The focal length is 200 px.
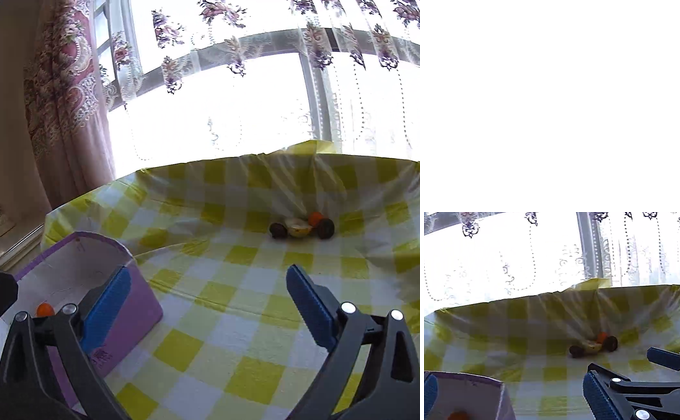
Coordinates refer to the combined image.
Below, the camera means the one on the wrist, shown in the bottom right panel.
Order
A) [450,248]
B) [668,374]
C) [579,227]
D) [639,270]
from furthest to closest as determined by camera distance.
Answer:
1. [579,227]
2. [639,270]
3. [450,248]
4. [668,374]

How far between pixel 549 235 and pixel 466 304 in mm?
354

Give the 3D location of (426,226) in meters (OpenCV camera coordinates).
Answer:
(-0.413, -0.318, 0.528)

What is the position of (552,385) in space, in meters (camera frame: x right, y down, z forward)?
(0.004, 0.159, 0.436)

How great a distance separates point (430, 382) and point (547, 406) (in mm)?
326

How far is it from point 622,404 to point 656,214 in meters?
0.68

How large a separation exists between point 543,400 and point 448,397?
0.20 metres

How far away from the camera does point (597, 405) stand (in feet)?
0.31

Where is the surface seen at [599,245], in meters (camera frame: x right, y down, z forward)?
(0.165, -0.232, 0.622)

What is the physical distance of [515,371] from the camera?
499mm

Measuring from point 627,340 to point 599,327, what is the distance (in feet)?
0.30

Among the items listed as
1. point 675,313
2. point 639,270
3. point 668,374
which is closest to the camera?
point 668,374

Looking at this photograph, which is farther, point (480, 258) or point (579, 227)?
point (579, 227)

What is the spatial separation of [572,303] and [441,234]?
0.48 metres

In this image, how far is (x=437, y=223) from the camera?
54.8 centimetres

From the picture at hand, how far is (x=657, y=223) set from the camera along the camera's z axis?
553mm

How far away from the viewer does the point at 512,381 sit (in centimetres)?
46.0

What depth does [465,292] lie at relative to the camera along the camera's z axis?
601 millimetres

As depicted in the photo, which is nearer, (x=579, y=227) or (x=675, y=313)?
(x=675, y=313)

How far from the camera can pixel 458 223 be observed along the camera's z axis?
55.4 centimetres

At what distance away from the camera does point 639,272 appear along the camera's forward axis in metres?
0.61

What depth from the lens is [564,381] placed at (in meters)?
0.45
